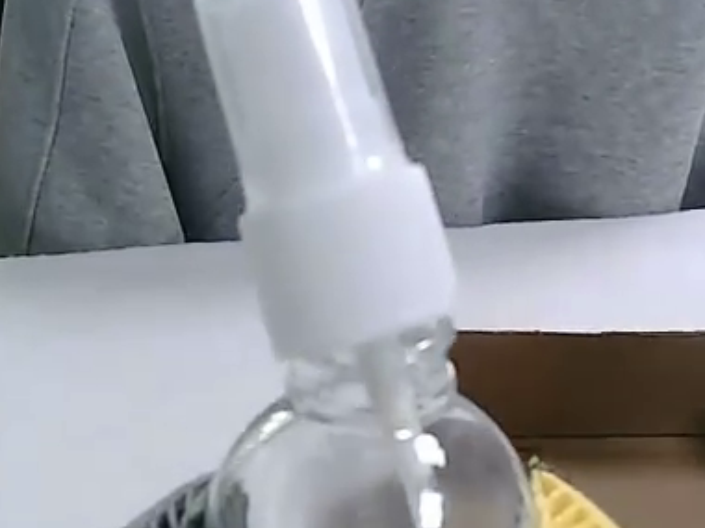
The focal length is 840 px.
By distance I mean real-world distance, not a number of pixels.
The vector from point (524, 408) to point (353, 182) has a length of 23.6 centimeters.
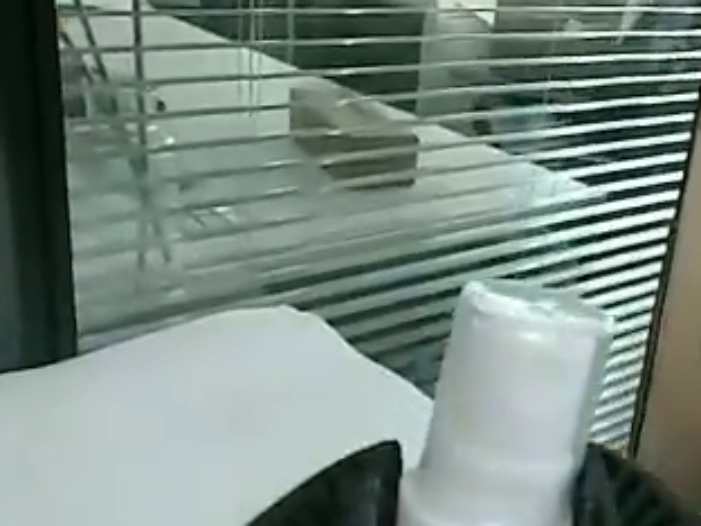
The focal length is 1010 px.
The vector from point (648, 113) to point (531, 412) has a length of 95.6 centimeters.
